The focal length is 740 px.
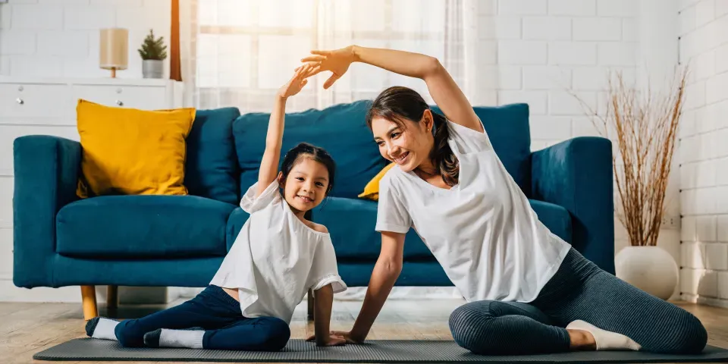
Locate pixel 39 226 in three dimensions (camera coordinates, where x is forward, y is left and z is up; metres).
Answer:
(2.57, 1.12, -0.15)

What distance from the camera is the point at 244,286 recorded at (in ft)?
5.82

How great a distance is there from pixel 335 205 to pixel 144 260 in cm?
69

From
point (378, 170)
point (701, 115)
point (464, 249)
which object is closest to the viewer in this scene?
point (464, 249)

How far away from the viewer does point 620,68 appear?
402 cm

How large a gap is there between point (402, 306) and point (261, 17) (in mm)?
1733

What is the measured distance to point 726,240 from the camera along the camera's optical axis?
3377 mm

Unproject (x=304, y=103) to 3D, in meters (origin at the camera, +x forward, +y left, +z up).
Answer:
(3.97, 0.32, 0.42)

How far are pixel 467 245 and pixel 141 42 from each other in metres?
2.79

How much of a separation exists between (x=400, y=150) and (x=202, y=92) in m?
2.48

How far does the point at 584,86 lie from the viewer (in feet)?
13.1

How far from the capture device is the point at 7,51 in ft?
12.9

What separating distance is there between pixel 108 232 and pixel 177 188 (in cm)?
44

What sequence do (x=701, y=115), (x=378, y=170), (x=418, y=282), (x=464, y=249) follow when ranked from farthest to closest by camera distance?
(x=701, y=115), (x=378, y=170), (x=418, y=282), (x=464, y=249)

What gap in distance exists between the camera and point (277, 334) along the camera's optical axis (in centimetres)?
172

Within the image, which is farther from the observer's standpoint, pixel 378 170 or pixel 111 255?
pixel 378 170

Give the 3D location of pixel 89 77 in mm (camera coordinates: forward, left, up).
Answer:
(3496, 1287, 489)

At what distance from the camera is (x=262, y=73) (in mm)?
3971

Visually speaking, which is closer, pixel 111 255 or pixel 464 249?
pixel 464 249

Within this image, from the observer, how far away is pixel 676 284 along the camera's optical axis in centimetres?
338

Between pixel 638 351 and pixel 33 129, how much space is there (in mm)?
2828

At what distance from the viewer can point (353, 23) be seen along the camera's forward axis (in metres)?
3.99

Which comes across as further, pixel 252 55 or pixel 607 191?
pixel 252 55
